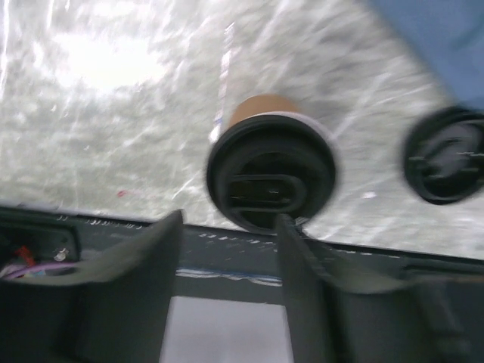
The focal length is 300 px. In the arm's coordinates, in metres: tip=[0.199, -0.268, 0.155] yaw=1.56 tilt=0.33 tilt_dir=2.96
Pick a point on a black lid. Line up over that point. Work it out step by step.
Black lid: at (271, 166)
Spot straight below the gripper: (228, 180)
Offset right in the picture: about 0.026 m
Offset up in the picture: about 0.009 m
Picture right, in the arm's axes = (cos(yaw), sin(yaw)) = (cos(1.56), sin(1.56)) = (0.011, 1.000)
Picture up, in the arm's axes = (-sin(yaw), cos(yaw)) = (-1.000, 0.011)
Move = offset right * picture right + offset up * picture up = 0.026 * (0.011, 1.000) + 0.009 * (-1.000, 0.011) = (-0.009, 0.026) m
Target = tip + move = (0.199, -0.268) + (-0.009, 0.026) = (0.190, -0.242) m
Length of the move = sqrt((-0.009)^2 + 0.026^2) = 0.028 m
Lined up already (within 0.02 m)? 0.028 >= 0.02, so no
